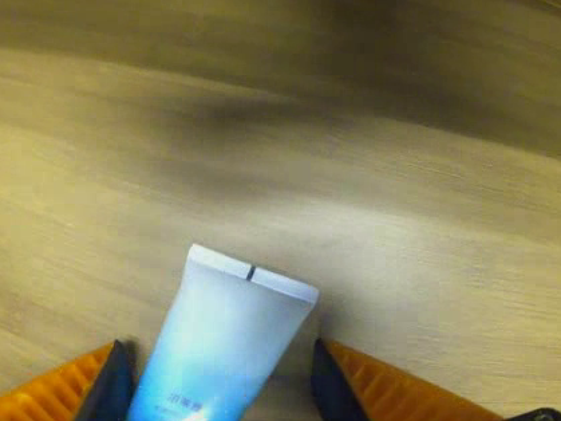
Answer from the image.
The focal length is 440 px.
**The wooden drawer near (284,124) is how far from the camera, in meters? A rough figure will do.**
0.16 meters

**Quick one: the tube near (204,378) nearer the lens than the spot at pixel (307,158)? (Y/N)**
Y

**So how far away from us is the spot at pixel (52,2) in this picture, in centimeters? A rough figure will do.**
17 centimeters

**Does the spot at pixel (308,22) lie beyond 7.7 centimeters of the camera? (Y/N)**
Y

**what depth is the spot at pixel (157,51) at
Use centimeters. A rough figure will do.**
17 centimeters

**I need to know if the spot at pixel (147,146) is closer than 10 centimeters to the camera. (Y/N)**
N

